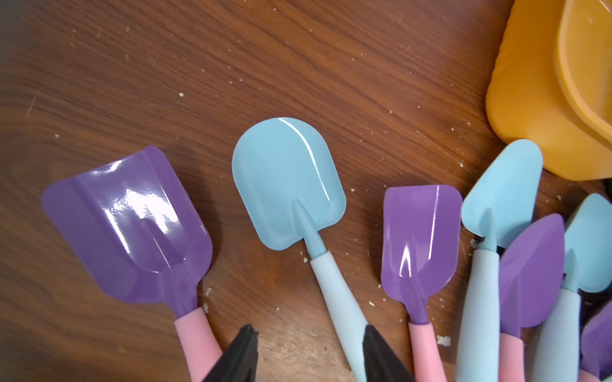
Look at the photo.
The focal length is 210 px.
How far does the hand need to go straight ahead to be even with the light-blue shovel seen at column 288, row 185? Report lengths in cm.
About 8.7 centimetres.
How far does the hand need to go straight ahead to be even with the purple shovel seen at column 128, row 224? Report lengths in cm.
About 5.2 centimetres.
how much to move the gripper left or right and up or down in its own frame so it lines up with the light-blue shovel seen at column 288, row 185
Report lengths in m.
It's 0.013 metres left and 0.023 metres up in the gripper's frame.
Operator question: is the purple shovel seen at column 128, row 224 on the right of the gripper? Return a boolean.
False
